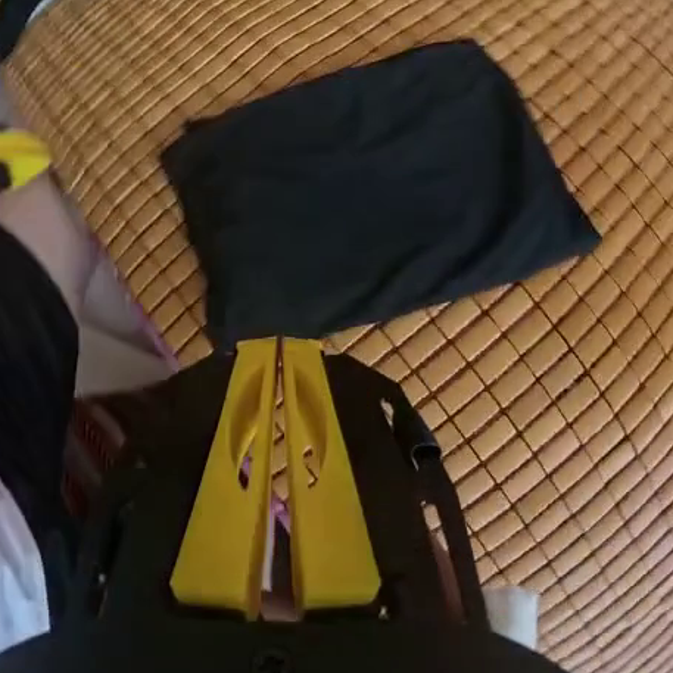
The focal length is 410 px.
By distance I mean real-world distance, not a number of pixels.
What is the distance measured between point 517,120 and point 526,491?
13.22 inches

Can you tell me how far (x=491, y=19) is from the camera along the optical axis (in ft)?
1.223

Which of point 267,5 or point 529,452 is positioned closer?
point 529,452

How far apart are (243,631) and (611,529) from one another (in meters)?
0.403

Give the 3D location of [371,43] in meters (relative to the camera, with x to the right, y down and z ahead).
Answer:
(0.047, -0.308, 0.376)

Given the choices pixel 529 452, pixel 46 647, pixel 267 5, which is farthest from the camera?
pixel 267 5

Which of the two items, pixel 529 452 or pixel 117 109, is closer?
pixel 529 452

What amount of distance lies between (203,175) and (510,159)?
286 mm

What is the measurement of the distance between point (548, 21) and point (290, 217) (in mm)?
390

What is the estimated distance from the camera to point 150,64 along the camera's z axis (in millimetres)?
396

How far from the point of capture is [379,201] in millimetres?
347

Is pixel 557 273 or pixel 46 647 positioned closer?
pixel 46 647

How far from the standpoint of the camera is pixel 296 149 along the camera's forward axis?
357 millimetres

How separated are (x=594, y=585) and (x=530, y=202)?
1.161 feet

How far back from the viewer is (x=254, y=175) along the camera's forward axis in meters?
0.358

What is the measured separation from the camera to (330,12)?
1.251 feet

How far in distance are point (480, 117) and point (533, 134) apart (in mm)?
55

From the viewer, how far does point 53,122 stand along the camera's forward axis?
1.328 feet

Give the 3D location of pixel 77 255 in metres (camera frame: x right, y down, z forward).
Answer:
(-0.316, -0.102, 0.436)

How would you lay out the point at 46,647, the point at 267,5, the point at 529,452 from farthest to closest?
1. the point at 267,5
2. the point at 529,452
3. the point at 46,647

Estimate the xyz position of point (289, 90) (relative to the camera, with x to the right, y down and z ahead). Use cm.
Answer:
(-4.0, -24.1, 36.2)

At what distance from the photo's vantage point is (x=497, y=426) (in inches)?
13.10

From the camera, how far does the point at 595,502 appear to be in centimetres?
31.8
